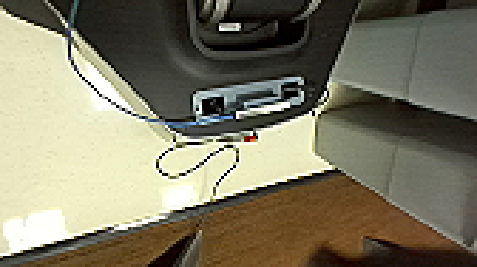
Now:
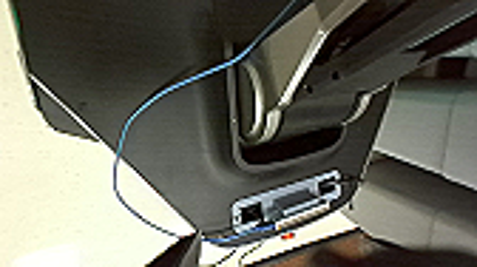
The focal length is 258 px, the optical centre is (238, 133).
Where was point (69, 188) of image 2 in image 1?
[37, 107]
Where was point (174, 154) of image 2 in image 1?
[130, 31]
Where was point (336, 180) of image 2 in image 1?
[299, 86]
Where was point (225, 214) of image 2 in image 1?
[186, 102]
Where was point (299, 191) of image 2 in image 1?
[262, 92]
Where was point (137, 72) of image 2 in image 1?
out of view
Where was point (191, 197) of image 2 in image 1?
[150, 79]
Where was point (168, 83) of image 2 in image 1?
out of view
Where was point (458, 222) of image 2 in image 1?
[417, 145]
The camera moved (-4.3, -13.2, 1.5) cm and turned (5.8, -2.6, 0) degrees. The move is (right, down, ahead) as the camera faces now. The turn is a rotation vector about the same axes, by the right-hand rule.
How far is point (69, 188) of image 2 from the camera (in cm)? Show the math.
In image 1: (37, 107)
Lens distortion: small
Without the rotation = (37, 107) rotated by (-5.8, 2.6, 0) degrees = (56, 134)
Parallax in y = 134 − 188 = -54 px
Pixels from centre = 134 − 133 = 1 px
Depth = (focal length × move down − pixels from centre × move ahead) ÷ parallax = (258 × (-13.2) − 1 × 1.5) ÷ (-54) = (-3405.6 − 1.5) ÷ (-54) = -3407.1 ÷ (-54) = 63.1 cm
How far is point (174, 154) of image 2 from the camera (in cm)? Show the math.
In image 1: (130, 31)
Lens distortion: small
Without the rotation = (130, 31) rotated by (-5.8, 2.6, 0) degrees = (147, 62)
Parallax in y = 62 − 154 = -92 px
Pixels from centre = 62 − 133 = -71 px
Depth = (focal length × move down − pixels from centre × move ahead) ÷ parallax = (258 × (-13.2) − (-71) × 1.5) ÷ (-92) = (-3405.6 − (-106.5)) ÷ (-92) = -3299.1 ÷ (-92) = 35.9 cm
